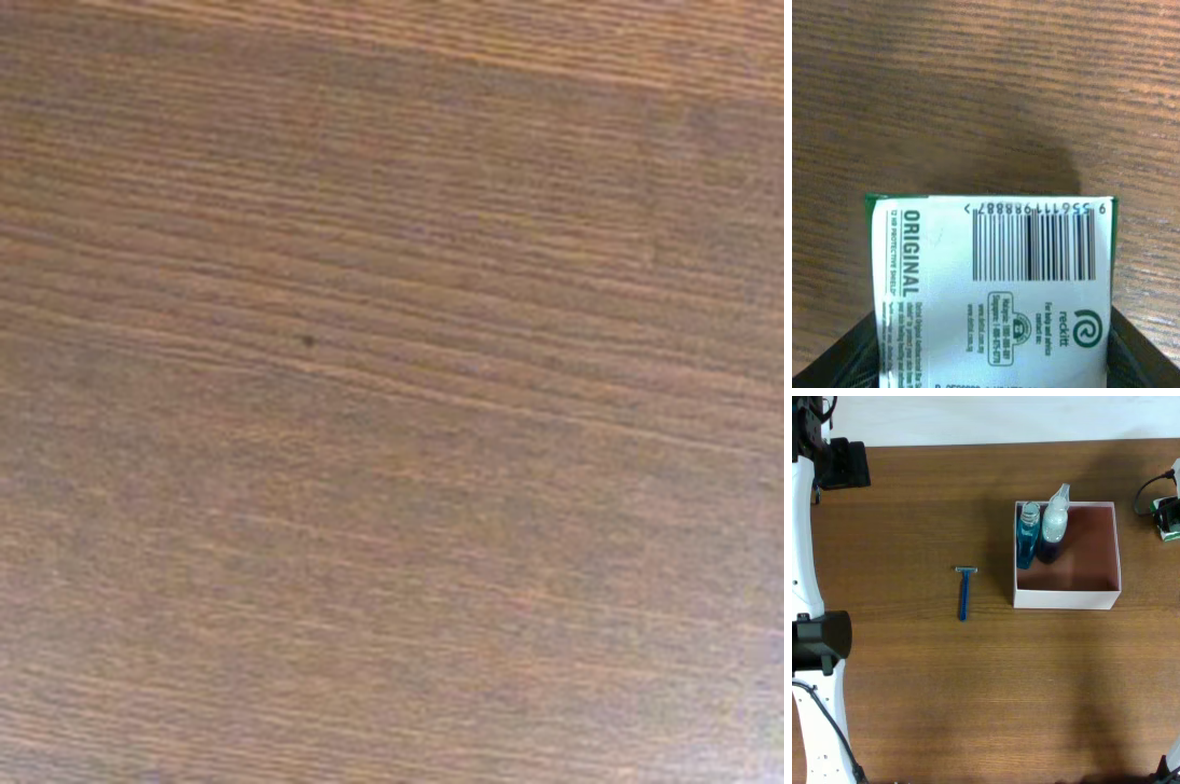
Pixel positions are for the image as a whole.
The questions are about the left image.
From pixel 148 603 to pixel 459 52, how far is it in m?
0.192

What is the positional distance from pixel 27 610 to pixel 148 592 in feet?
0.125

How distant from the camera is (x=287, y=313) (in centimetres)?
32.4

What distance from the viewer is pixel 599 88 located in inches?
12.56

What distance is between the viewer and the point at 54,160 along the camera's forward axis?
0.319 metres

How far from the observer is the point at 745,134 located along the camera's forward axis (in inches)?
12.64

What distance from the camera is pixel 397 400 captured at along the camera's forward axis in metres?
0.327

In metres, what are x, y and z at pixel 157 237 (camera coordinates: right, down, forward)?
(-0.071, -0.047, 0.322)

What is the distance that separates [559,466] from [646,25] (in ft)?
0.437

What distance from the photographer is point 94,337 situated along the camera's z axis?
324 millimetres

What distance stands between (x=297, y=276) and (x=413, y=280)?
0.114ft

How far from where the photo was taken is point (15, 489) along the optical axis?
12.92 inches

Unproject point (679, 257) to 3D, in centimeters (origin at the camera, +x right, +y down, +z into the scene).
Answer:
(8.5, -4.0, 32.4)

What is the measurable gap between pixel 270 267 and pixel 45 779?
0.175 meters

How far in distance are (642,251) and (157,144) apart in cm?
14.9

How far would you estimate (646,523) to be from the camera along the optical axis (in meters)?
0.331

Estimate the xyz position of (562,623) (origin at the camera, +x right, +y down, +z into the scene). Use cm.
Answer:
(5.1, 6.9, 33.4)

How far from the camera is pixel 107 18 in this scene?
31.5 cm
